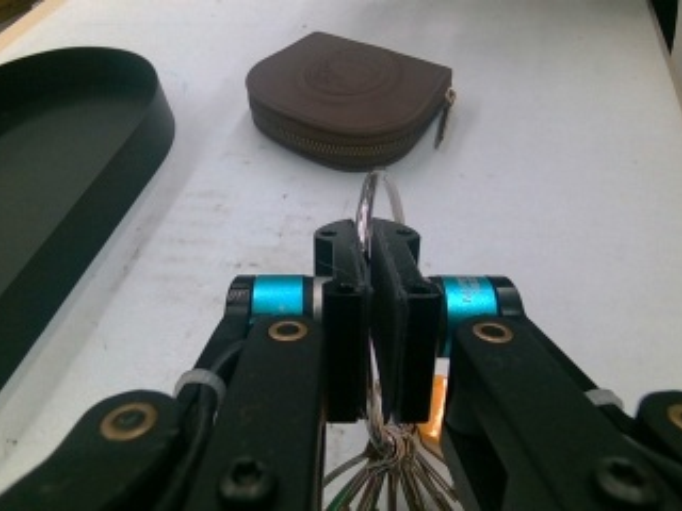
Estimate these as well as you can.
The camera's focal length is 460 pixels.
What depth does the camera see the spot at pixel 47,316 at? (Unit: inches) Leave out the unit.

8

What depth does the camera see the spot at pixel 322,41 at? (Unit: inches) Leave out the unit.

11

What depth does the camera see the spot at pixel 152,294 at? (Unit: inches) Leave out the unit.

8

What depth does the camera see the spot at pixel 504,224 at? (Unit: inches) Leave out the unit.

9

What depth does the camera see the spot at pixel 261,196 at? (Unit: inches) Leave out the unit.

10

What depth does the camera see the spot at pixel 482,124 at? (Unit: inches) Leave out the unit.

10

